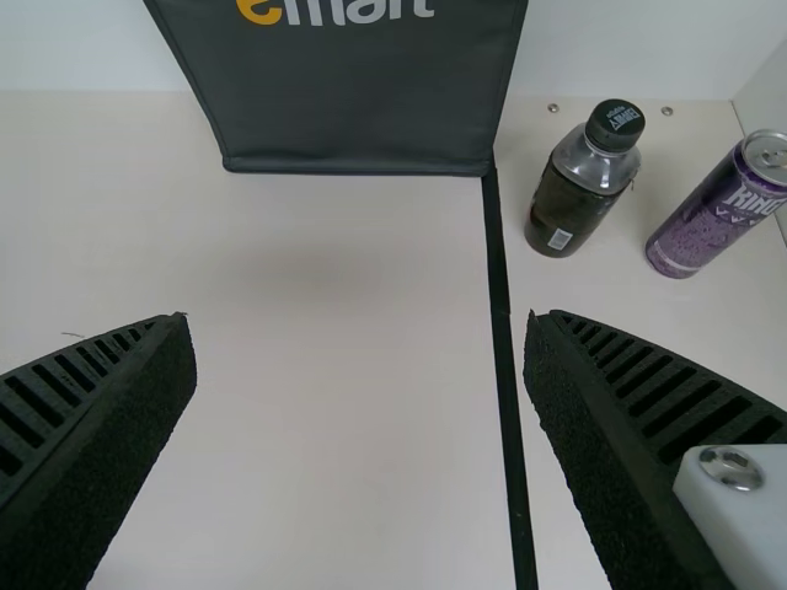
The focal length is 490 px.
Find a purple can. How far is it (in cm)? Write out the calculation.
Pixel: (717, 215)
Endpoints: (701, 182), (749, 230)
Apparent span = sqrt((749 - 701)^2 + (230 - 182)^2) = 68 px
Real span ≈ 5.7 cm
Depth = focal length * real span / apparent span = 490 * 5.7 / 68 = 41.1 cm
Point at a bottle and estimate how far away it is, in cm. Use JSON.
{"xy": [581, 189], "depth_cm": 39.8}
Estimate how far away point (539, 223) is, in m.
0.47
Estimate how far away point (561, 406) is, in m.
0.09
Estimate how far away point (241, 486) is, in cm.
40.2
